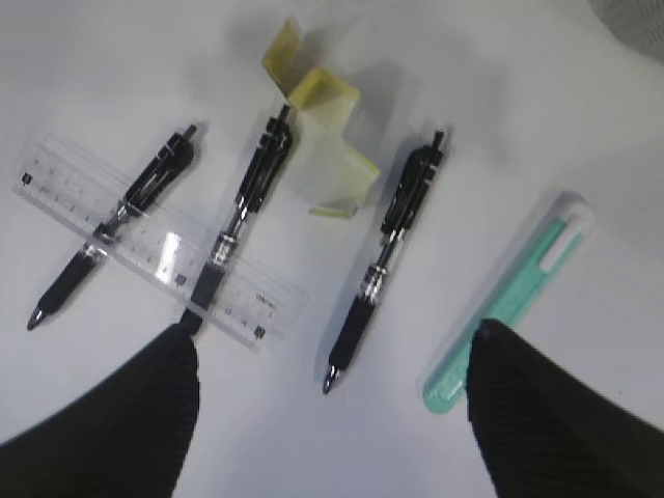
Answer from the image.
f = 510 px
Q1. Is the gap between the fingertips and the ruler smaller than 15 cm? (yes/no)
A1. no

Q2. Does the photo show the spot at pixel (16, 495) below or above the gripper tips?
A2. below

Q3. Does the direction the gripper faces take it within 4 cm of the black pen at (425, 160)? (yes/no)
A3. no

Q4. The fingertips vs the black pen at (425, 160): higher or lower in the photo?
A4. lower

